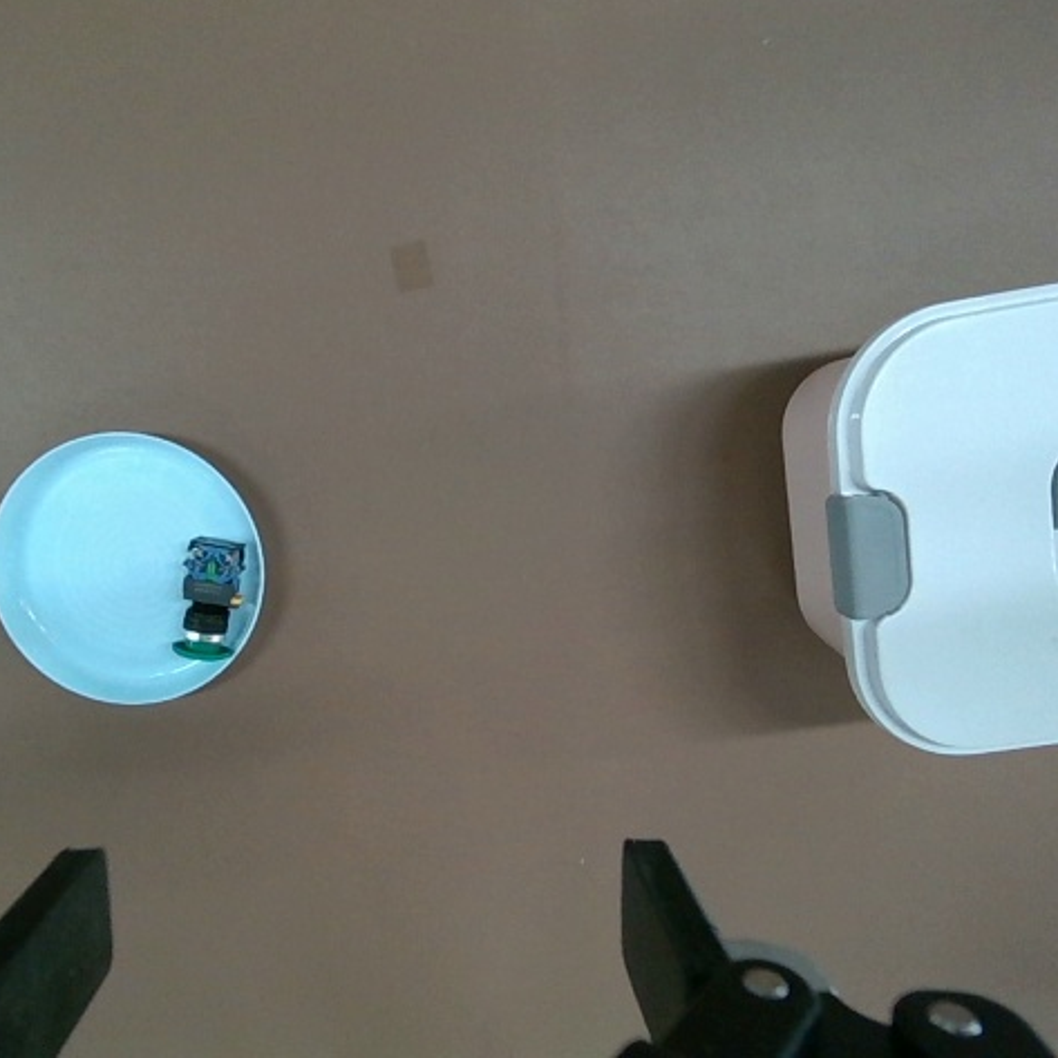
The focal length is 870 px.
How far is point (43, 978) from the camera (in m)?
0.124
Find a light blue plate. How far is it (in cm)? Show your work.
Location: (97, 522)
Edges: (126, 432), (126, 703)
Size in the image = 703 - 432 = 271 px
Actual size ≈ 18.4 cm
Distance from the camera = focal length · actual size / size in the image = 870 · 18.4 / 271 = 59.1 cm
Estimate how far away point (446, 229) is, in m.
0.561
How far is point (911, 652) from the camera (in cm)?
44.4
